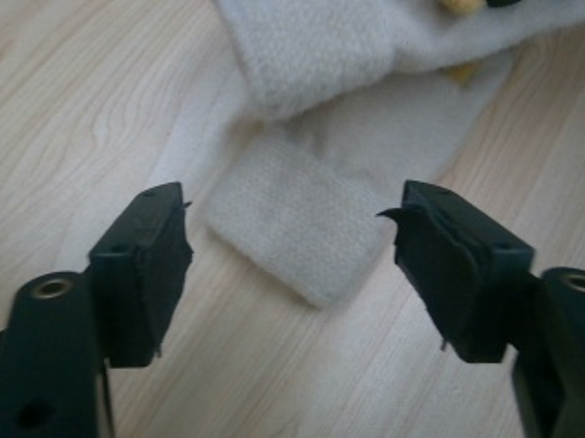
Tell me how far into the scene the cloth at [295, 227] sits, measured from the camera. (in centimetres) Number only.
17.1
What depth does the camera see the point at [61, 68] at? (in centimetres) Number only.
20.3
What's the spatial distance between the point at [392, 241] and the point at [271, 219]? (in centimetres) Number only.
6.2
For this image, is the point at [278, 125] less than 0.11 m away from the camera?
no
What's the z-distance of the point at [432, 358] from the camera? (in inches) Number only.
7.1
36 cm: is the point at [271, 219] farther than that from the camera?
no
